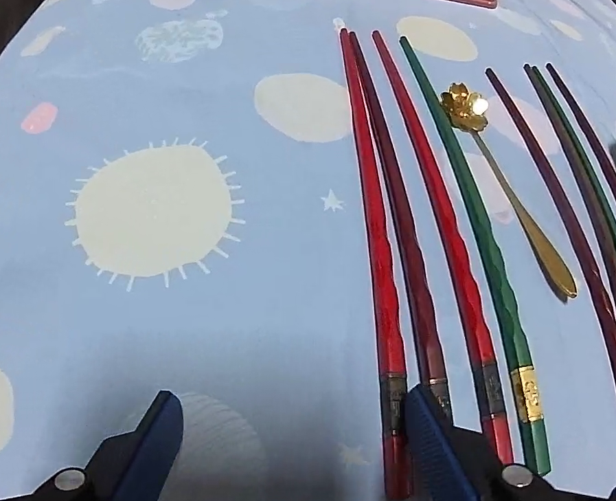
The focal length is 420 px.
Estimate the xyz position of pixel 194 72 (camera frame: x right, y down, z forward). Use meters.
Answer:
(-0.056, -0.091, 0.197)

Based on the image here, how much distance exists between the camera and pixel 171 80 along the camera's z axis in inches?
7.55

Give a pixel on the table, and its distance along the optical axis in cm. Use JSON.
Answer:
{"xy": [153, 318], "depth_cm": 13.2}

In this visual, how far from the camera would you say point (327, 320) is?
0.138 m

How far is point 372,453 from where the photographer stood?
117mm

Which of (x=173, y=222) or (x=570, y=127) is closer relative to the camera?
(x=173, y=222)

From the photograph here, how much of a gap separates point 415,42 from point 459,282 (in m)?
0.165

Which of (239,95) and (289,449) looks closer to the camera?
(289,449)

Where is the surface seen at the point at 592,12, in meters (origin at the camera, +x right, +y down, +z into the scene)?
(0.336, -0.286, 0.354)

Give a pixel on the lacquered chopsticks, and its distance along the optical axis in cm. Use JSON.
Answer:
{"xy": [455, 263], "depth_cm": 15.3}

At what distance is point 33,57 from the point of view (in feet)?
0.663

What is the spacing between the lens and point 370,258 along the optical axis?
15.2 centimetres

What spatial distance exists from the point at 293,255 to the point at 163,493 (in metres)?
0.091

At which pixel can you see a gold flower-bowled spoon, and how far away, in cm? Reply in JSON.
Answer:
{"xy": [503, 181], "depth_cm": 18.0}

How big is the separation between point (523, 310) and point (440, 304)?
0.036 m

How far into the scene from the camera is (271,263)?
14.7 cm

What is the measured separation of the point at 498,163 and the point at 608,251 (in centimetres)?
7.0

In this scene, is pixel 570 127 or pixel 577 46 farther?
pixel 577 46

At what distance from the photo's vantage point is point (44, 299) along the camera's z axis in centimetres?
13.0

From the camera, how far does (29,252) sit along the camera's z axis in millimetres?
138
